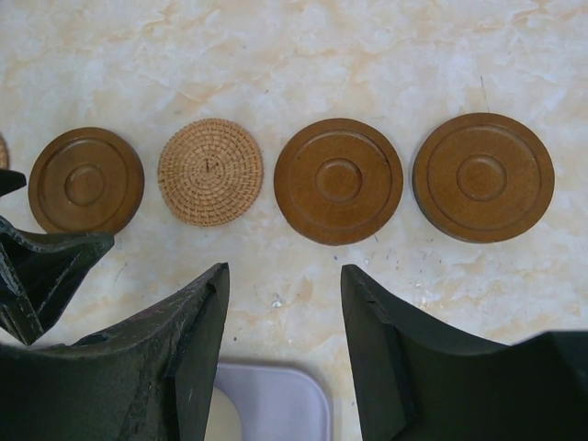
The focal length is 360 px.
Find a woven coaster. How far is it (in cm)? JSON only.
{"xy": [211, 164], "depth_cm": 32.3}
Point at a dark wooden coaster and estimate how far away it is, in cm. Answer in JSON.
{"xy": [484, 176], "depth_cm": 29.7}
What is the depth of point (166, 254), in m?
0.322
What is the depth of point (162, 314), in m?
0.091
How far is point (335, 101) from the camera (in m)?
0.326
